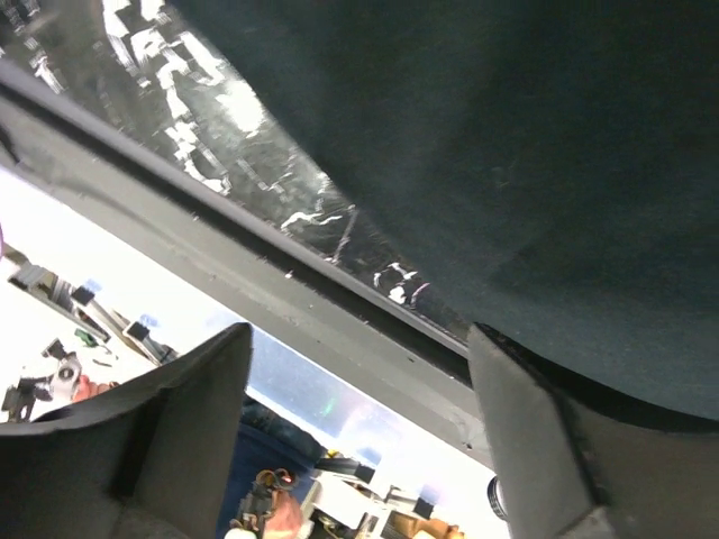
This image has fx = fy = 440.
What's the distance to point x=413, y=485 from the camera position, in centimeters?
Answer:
60.8 centimeters
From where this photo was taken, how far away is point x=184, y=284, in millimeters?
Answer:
363 millimeters
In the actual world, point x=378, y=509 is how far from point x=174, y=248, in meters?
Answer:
0.815 meters
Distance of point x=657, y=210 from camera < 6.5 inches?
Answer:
yes
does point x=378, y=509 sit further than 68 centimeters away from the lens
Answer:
yes
